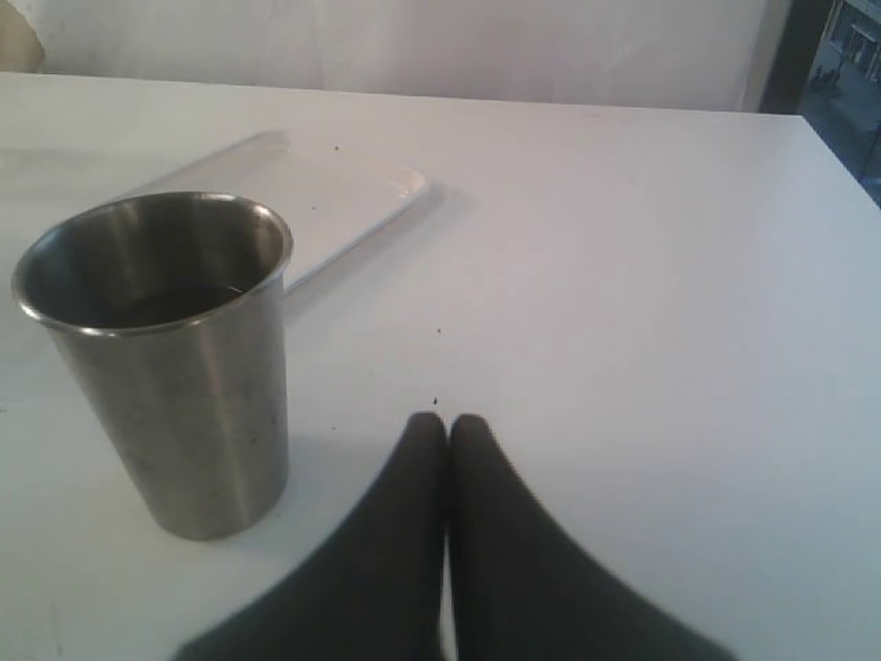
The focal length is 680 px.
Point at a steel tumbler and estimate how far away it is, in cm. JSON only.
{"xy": [165, 372], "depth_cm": 22.0}
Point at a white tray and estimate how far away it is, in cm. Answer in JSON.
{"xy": [296, 207], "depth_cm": 53.3}
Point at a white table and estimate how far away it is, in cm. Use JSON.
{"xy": [661, 276], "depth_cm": 45.5}
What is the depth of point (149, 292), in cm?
28.2
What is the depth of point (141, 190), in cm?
55.2
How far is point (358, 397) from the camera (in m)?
0.359
